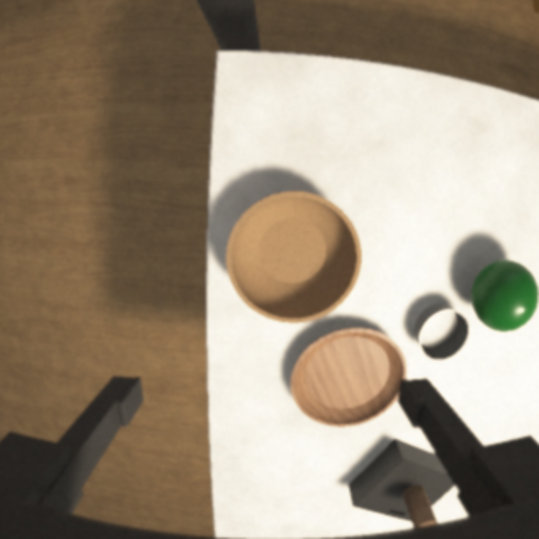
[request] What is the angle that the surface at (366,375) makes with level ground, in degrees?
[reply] 0°
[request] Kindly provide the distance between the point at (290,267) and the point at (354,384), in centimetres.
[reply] 13.7cm
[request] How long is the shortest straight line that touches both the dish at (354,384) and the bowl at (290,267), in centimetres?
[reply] 2.8cm
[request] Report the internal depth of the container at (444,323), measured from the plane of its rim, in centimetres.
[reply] 2.1cm
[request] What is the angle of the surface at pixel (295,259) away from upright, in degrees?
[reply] 90°
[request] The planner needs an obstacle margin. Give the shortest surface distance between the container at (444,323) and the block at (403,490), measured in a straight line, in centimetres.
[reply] 11.6cm
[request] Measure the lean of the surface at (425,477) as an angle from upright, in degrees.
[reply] 86°
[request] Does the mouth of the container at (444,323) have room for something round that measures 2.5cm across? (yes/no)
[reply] Yes
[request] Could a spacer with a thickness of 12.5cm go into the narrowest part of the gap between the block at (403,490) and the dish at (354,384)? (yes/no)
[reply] No
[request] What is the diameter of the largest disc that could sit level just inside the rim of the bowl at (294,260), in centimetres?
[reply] 9.7cm
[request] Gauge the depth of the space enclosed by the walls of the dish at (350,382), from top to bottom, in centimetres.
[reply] 1.3cm
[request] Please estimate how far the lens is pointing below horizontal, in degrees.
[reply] 74°
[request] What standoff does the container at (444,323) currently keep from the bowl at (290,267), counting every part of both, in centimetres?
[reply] 8.2cm
